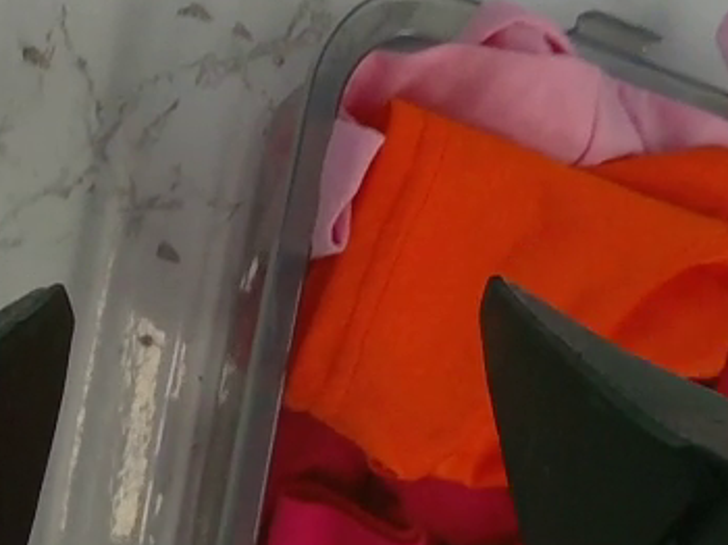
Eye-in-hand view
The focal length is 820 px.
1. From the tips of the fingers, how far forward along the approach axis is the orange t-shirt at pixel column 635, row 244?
0.067 metres
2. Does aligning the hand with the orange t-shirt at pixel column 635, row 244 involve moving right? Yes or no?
yes
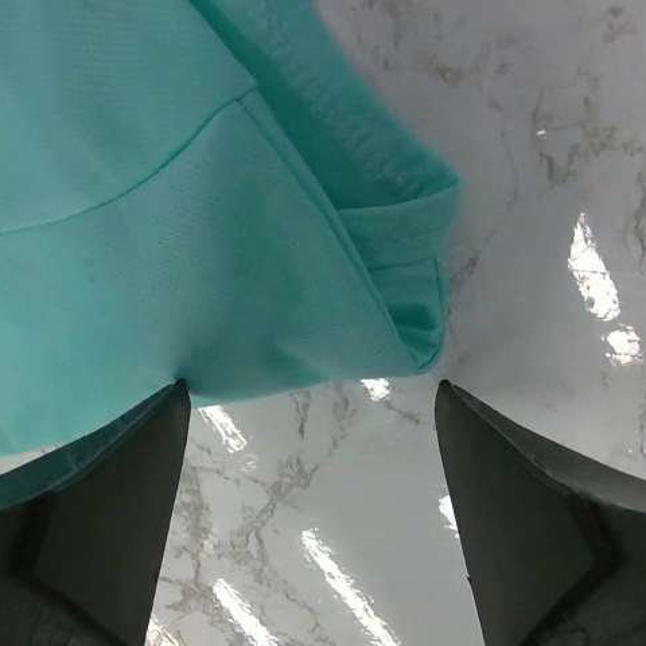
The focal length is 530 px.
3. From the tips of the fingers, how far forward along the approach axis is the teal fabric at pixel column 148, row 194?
0.029 metres
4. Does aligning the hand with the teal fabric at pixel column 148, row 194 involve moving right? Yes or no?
no
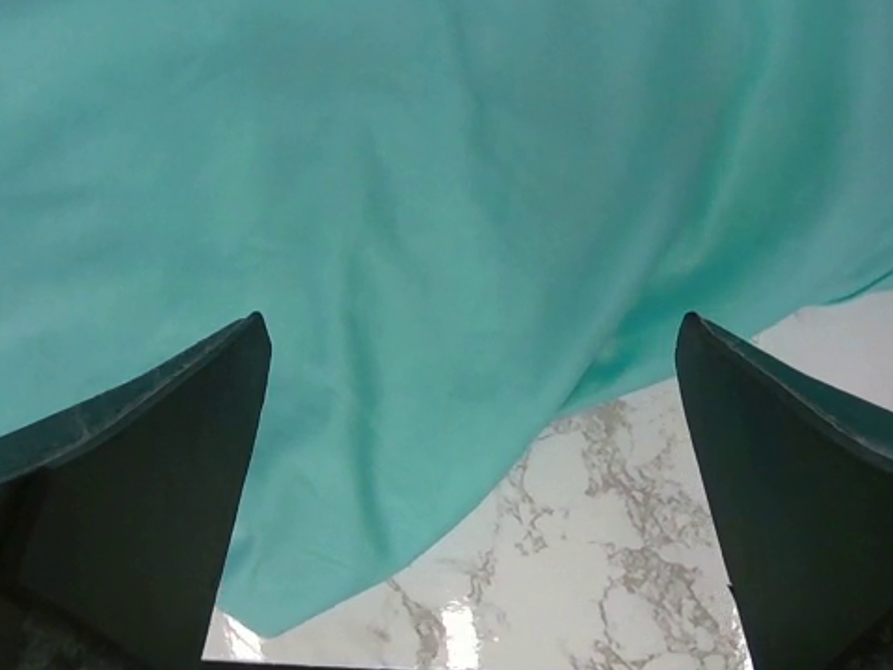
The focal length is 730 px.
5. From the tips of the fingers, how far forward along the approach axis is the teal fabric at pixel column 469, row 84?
0.125 metres
